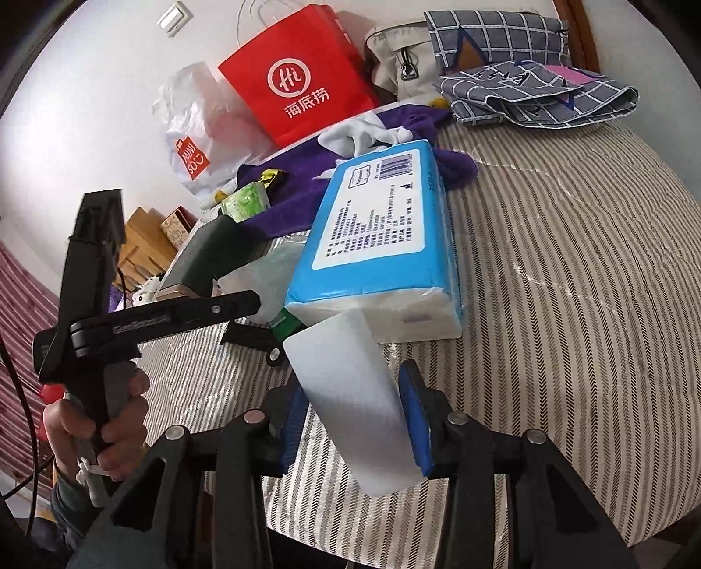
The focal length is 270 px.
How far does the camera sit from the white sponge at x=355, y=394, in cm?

10.0 centimetres, roughly.

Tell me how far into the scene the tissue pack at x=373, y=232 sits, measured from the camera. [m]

It's 0.147 metres away.

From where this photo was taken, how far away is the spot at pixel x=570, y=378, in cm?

10.9 centimetres.

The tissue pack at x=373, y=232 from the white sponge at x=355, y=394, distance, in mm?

Roughly 88 millimetres in a straight line.

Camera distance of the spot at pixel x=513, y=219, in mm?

About 183 millimetres from the camera.

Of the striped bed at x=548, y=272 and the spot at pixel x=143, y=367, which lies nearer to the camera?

That's the striped bed at x=548, y=272.

